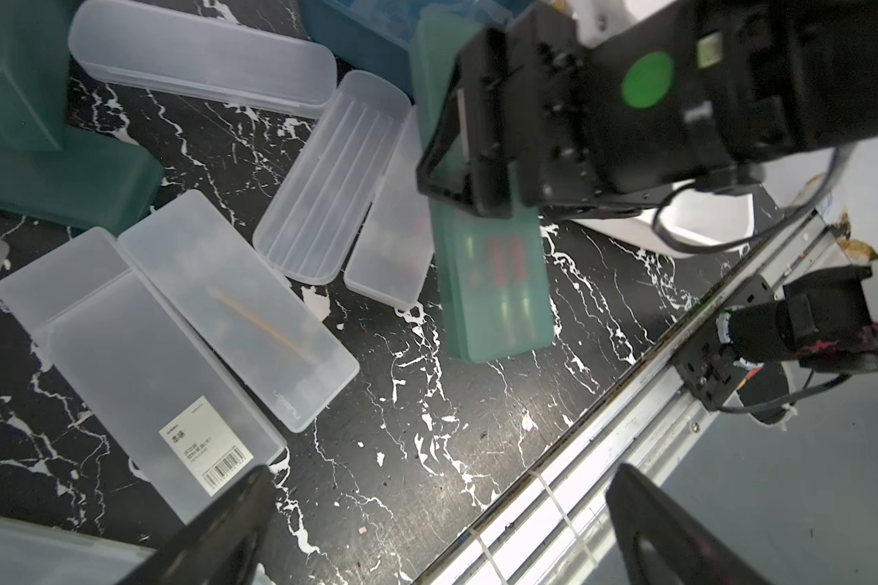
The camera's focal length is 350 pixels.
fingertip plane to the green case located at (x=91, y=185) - 20.4 cm
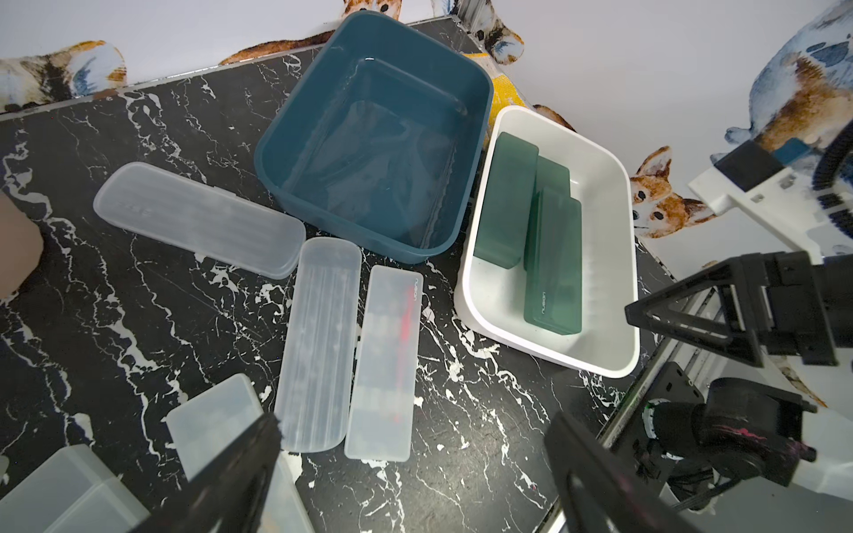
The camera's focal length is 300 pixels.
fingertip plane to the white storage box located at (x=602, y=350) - 24.5 cm
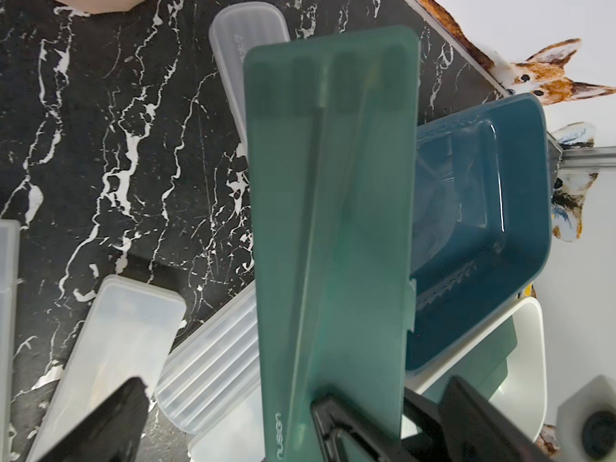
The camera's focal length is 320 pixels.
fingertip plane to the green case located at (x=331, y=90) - 5.5 cm
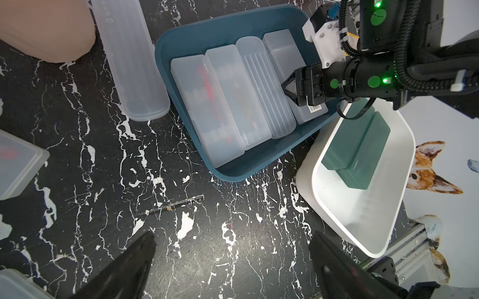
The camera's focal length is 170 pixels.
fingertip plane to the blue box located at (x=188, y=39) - 26.6 cm
